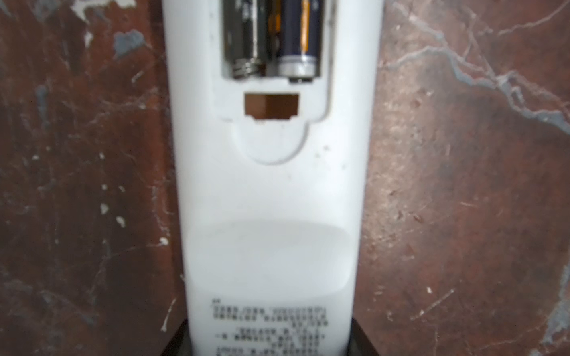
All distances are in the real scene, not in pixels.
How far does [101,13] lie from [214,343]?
8.9 cm

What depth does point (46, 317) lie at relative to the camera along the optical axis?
90 mm

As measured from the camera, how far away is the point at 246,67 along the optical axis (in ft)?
0.191

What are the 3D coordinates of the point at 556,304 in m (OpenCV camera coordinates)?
(0.101, 0.044, 0.105)

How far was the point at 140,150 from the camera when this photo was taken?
0.259ft

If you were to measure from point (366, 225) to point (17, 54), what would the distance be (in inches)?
4.40

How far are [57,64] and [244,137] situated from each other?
0.192ft

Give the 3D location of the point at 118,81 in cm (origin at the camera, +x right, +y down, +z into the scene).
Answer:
(-4.7, -2.5, 7.4)

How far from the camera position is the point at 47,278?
3.41 inches

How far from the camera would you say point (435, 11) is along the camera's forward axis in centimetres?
7.6

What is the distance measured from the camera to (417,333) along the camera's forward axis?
103 millimetres

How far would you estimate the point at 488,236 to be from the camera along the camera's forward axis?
3.77 inches

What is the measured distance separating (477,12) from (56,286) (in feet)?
0.499

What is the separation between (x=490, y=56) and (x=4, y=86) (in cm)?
13.8

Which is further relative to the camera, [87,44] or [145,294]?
[145,294]

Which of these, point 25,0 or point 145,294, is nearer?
point 25,0

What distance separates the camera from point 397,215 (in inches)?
3.58

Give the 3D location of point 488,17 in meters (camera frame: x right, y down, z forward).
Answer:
(0.056, -0.042, 0.078)

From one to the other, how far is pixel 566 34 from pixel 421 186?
55mm

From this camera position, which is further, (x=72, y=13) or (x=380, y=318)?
(x=380, y=318)

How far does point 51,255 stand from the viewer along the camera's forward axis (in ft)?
0.278
